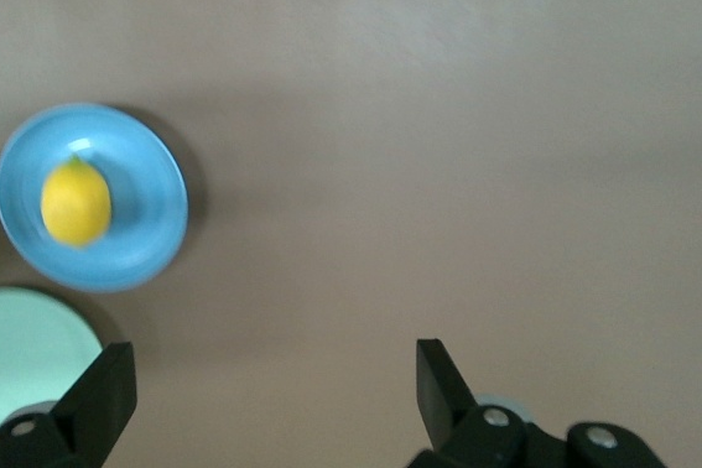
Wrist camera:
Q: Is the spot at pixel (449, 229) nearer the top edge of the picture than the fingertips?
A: Yes.
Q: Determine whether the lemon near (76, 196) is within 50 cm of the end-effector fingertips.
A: Yes.
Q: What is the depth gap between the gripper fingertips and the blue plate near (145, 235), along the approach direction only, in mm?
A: 350 mm.
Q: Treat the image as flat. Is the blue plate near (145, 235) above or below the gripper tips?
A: Above.
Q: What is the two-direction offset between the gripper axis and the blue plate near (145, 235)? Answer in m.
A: Left by 0.162 m and down by 0.049 m.
